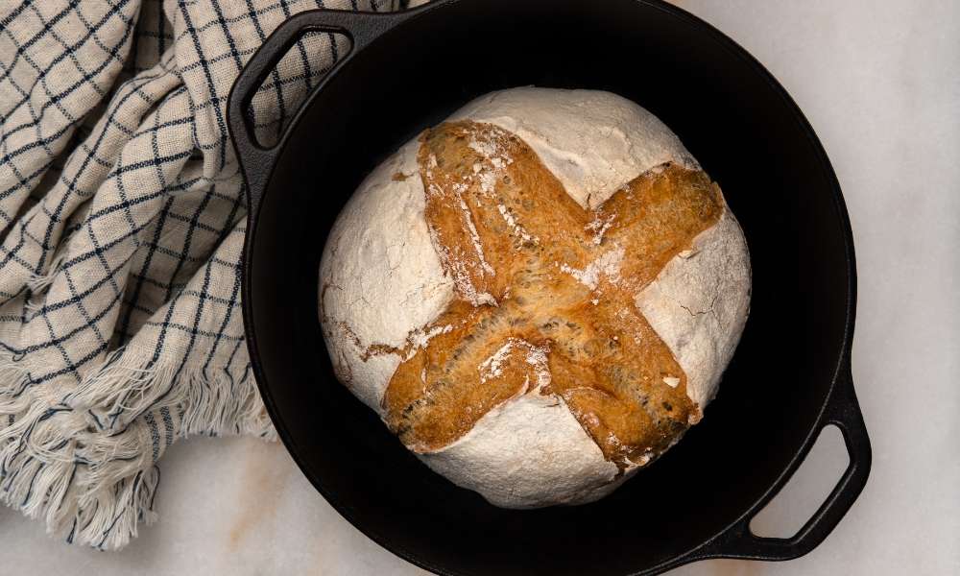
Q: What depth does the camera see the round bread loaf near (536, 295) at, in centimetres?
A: 52.6
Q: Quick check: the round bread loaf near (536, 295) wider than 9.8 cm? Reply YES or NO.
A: YES
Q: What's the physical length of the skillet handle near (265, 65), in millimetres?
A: 77
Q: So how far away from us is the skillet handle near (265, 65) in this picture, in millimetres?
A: 517
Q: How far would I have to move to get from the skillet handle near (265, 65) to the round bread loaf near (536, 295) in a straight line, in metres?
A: 0.153
